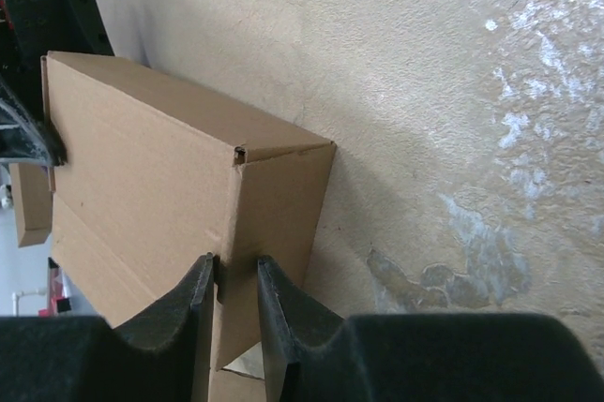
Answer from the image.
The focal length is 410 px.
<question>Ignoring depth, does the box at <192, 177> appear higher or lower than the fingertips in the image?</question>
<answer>higher</answer>
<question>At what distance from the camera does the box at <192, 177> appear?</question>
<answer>150 mm</answer>
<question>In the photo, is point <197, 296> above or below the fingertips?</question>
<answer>below</answer>
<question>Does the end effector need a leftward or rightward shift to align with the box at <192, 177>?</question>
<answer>left</answer>
